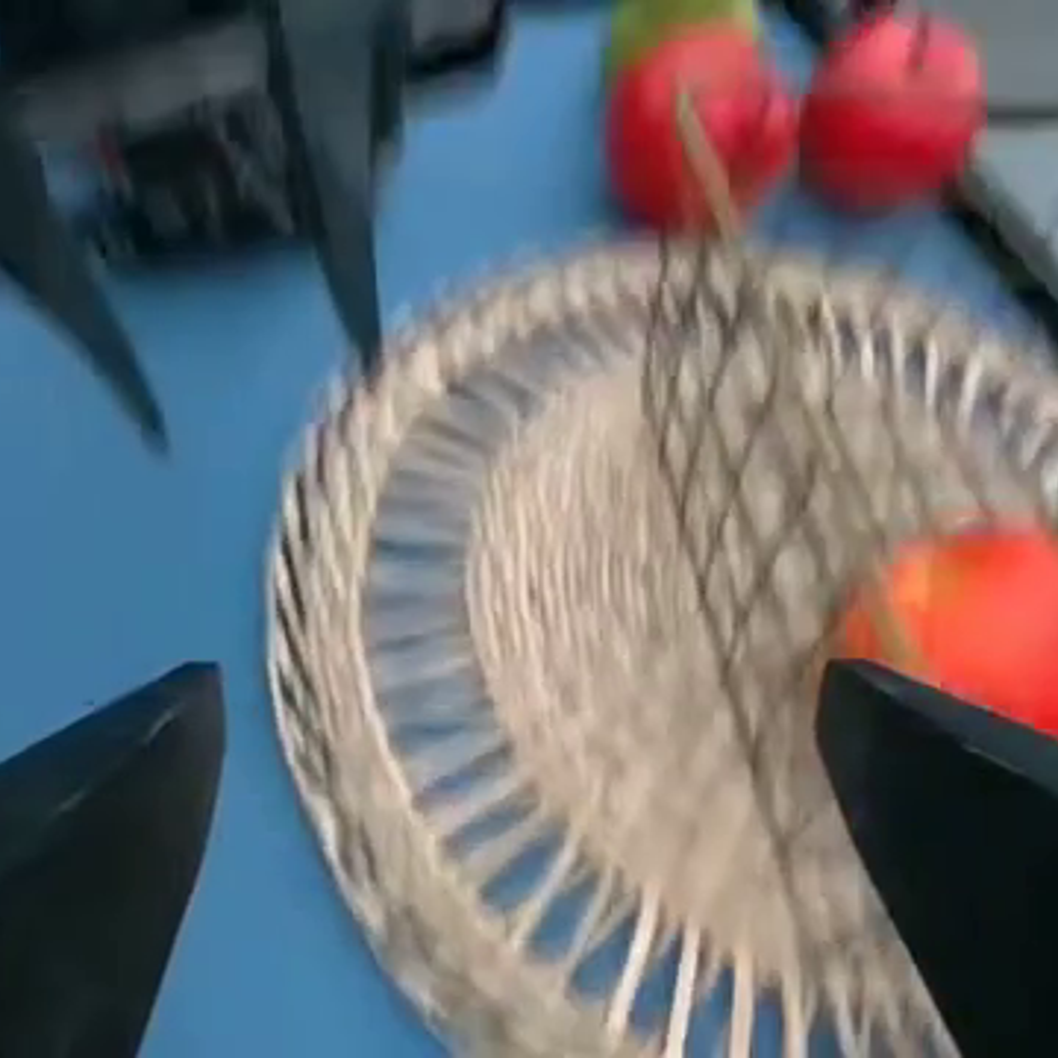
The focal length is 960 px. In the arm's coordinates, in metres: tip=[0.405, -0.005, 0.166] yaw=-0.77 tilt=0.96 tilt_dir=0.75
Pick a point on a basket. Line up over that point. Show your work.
Basket: at (662, 648)
Where the gripper would land: (418, 961)
Offset right in the picture ≈ 0.076 m
Offset up in the picture ≈ 0.094 m
Picture right, in the arm's axes = (cos(yaw), sin(yaw)) = (cos(-0.77), sin(-0.77)) = (0.718, -0.696)
Picture up, in the arm's axes = (-sin(yaw), cos(yaw)) = (0.696, 0.718)
Move = offset right × picture right + offset up × picture up = 0.076 × (0.718, -0.696) + 0.094 × (0.696, 0.718) = (0.120, 0.015) m
Target = tip + move = (0.405, -0.005) + (0.120, 0.015) = (0.525, 0.010) m
Length of the move = √(0.120² + 0.015²) = 0.121 m
Lined up before the move (within 0.02 m)? 0.121 ≥ 0.02, so no
